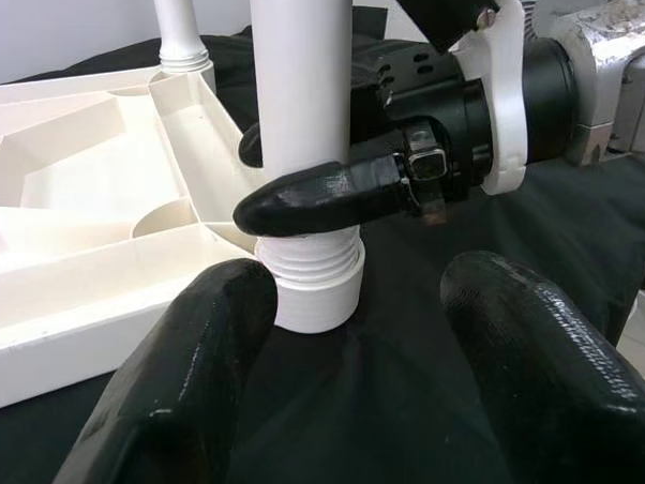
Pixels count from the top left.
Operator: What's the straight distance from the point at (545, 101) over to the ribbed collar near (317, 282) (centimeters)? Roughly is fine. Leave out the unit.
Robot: 12
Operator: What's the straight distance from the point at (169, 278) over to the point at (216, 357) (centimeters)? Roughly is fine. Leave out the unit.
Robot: 16
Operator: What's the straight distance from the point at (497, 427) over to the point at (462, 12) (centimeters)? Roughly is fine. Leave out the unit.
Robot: 11
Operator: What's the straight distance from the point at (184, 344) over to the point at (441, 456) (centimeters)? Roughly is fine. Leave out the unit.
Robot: 15
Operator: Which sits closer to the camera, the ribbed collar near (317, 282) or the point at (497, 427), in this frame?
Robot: point at (497, 427)
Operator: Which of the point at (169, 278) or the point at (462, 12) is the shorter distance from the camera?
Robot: point at (462, 12)
